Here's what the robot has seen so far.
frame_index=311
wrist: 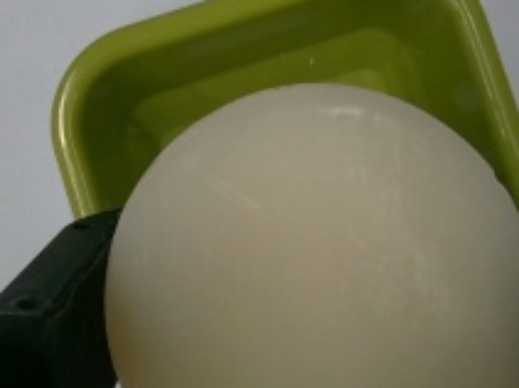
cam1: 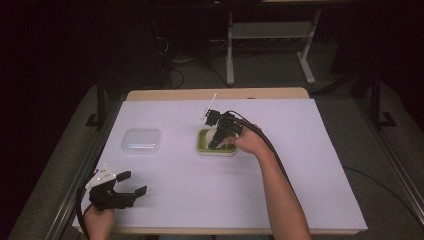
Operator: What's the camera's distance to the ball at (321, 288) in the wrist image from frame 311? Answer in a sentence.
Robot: Measured from the camera, the ball at (321, 288) in the wrist image from frame 311 is 7.0 cm away.
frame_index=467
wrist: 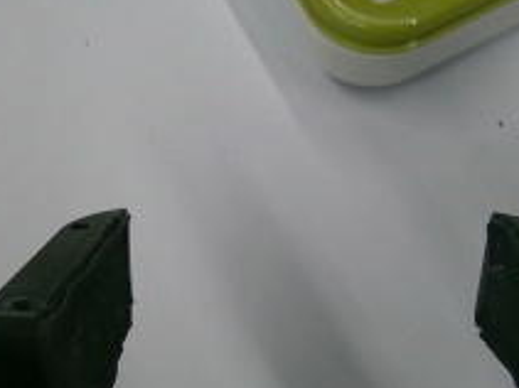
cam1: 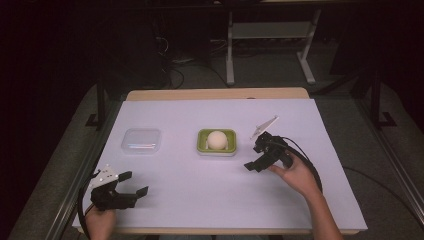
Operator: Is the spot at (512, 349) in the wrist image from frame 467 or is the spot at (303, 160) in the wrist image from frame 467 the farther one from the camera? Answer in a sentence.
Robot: Ranking the spot at (512, 349) in the wrist image from frame 467 and the spot at (303, 160) in the wrist image from frame 467 by depth, the farther comes out as the spot at (303, 160) in the wrist image from frame 467.
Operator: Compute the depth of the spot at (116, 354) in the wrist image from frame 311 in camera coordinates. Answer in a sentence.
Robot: The spot at (116, 354) in the wrist image from frame 311 lies at roughly 7.8 cm from the camera.
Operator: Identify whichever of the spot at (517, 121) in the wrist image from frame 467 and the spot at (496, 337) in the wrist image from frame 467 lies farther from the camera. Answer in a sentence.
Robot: Comparing the spot at (496, 337) in the wrist image from frame 467 and the spot at (517, 121) in the wrist image from frame 467, the more distant object is the spot at (517, 121) in the wrist image from frame 467.
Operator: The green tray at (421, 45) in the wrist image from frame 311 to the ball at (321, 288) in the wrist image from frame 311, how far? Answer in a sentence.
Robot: The green tray at (421, 45) in the wrist image from frame 311 and the ball at (321, 288) in the wrist image from frame 311 are 7.6 cm apart.
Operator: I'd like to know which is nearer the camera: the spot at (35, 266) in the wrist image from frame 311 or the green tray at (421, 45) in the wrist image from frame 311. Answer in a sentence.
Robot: Measured from the camera, the closer of the spot at (35, 266) in the wrist image from frame 311 and the green tray at (421, 45) in the wrist image from frame 311 is the spot at (35, 266) in the wrist image from frame 311.
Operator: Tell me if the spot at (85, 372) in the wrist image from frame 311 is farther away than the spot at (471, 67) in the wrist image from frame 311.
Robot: no
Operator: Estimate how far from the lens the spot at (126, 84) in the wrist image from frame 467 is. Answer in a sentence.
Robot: Measured from the camera, the spot at (126, 84) in the wrist image from frame 467 is 17.7 cm away.
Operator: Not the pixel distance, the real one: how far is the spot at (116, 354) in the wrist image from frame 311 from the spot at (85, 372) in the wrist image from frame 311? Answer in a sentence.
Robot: The segment joining the spot at (116, 354) in the wrist image from frame 311 and the spot at (85, 372) in the wrist image from frame 311 has a length of 0.6 cm.
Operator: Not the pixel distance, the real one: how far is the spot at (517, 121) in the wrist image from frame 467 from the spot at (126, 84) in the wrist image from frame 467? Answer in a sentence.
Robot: The real-world distance between the spot at (517, 121) in the wrist image from frame 467 and the spot at (126, 84) in the wrist image from frame 467 is approximately 12.4 cm.
